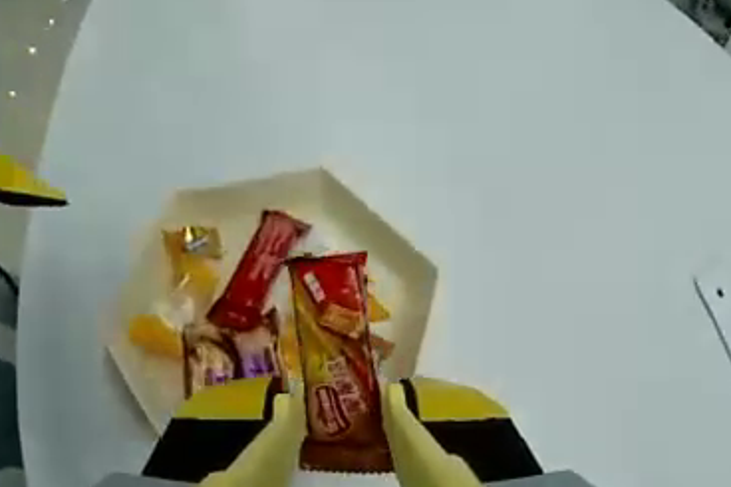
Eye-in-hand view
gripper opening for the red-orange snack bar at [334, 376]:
2.6 cm.
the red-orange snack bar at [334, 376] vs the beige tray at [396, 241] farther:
The beige tray.
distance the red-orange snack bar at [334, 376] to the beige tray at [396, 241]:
15.7 cm.
